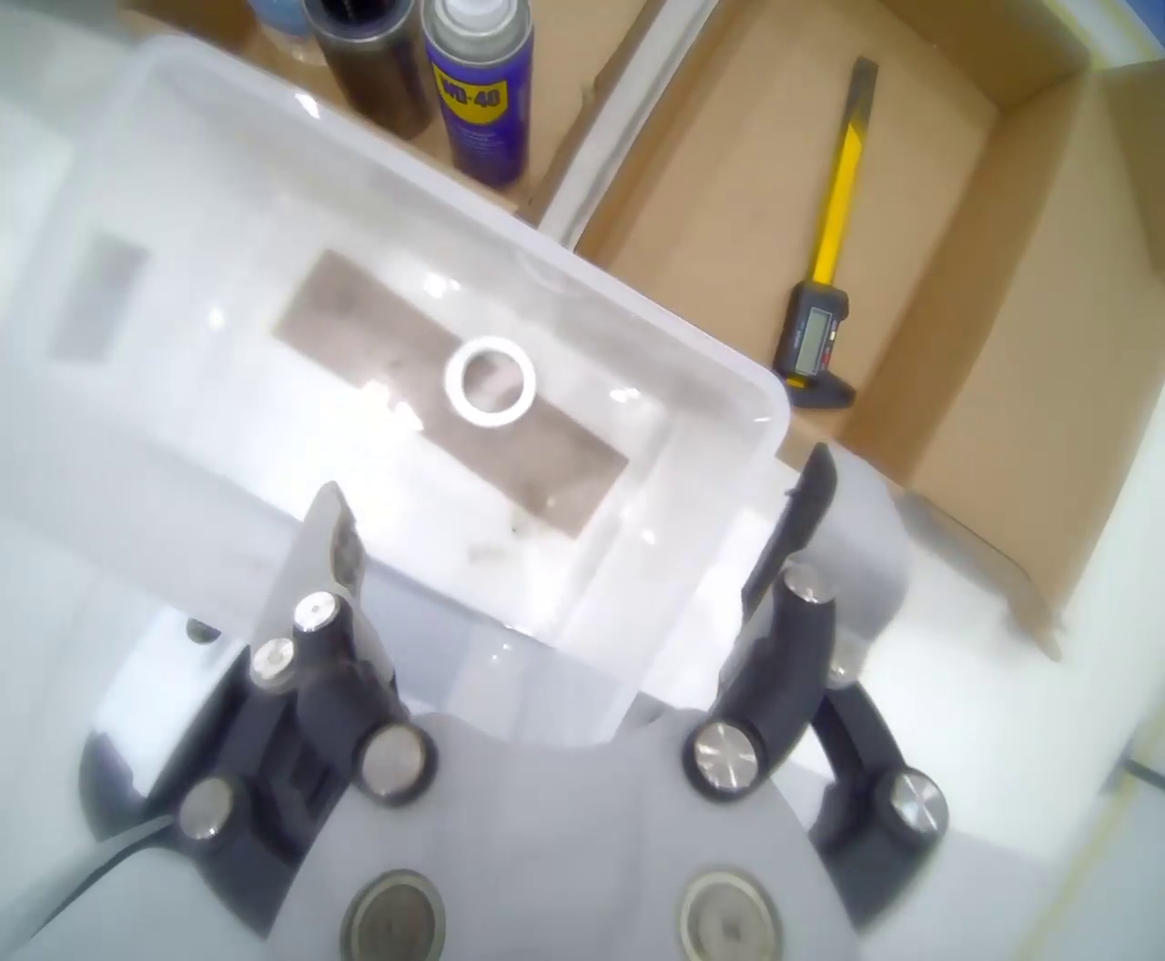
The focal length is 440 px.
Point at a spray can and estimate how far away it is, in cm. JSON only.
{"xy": [479, 45], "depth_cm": 15.5}
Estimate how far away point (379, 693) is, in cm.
6.9
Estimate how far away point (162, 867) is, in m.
0.298
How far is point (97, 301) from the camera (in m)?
0.179
